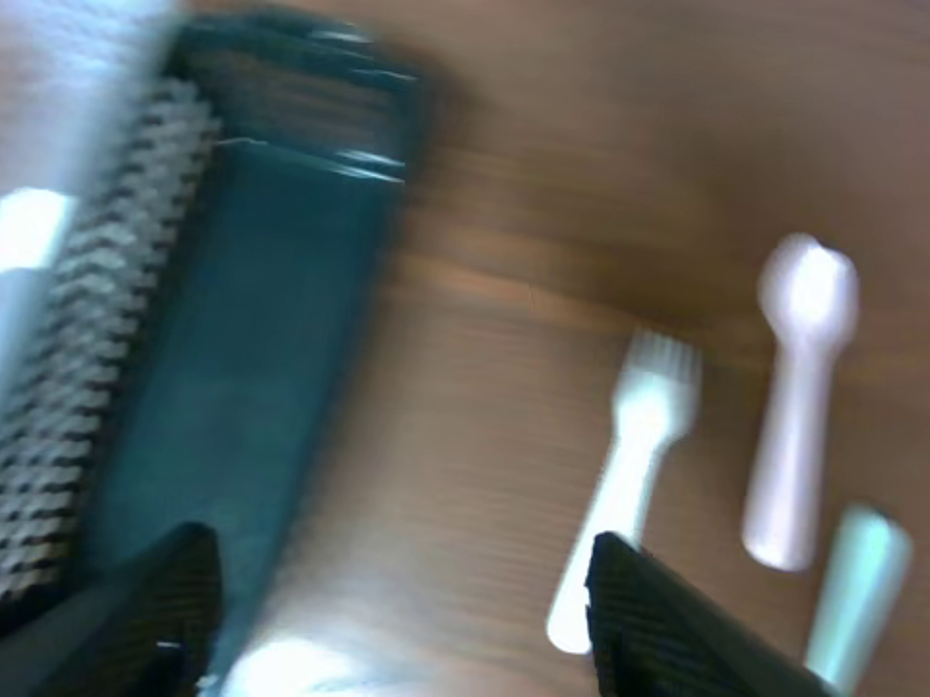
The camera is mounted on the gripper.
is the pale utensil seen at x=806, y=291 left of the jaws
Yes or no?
No
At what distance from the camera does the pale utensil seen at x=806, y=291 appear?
The depth is 0.315m.
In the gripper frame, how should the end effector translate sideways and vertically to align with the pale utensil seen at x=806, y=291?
Shift 0.204m right and 0.035m down.
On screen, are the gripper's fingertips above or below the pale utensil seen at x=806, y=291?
In the image, the gripper's fingertips are below the pale utensil seen at x=806, y=291.
